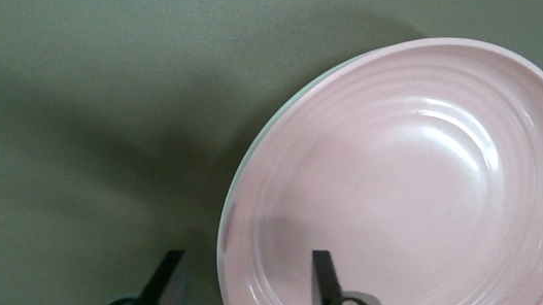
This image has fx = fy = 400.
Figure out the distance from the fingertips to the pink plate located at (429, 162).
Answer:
11cm
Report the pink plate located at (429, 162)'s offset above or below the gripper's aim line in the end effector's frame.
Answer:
4cm up
